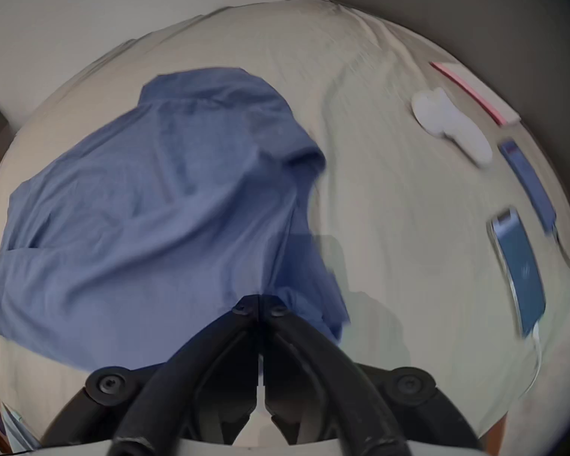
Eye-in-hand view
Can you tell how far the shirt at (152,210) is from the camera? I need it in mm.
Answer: 181 millimetres
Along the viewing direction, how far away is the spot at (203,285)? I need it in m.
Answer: 0.155 metres
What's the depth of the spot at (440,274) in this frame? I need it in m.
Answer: 0.155 metres
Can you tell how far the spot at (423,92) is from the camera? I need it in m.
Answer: 0.226 metres
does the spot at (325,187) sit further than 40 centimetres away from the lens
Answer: no
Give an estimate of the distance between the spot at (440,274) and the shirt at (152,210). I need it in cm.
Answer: 27.3 centimetres
